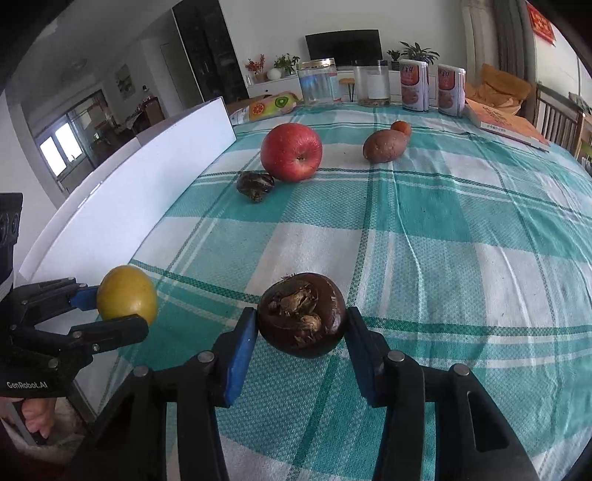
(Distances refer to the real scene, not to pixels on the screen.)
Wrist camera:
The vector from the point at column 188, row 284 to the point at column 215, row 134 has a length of 29.4 centimeters.
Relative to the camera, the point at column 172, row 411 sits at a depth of 10.8 centimeters.
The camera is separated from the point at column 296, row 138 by 20.5 centimeters.
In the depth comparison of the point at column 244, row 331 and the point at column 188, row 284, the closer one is the point at column 244, row 331.
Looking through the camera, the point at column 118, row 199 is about 20.8 centimeters away.
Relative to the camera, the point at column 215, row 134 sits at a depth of 34.5 centimeters.
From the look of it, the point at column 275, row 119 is 45.2 centimeters from the camera.
